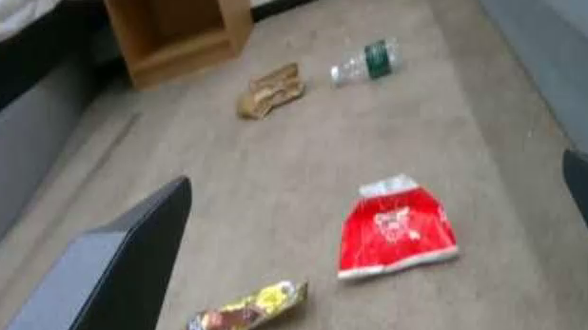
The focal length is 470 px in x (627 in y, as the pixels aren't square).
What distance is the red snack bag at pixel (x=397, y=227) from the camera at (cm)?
Roughly 65.8 centimetres
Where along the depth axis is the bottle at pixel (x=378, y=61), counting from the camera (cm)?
Roughly 114.6 centimetres
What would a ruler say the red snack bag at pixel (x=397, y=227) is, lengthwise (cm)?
Roughly 14.7 centimetres
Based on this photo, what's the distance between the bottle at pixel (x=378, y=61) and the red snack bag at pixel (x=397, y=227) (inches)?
Roughly 21.2 inches
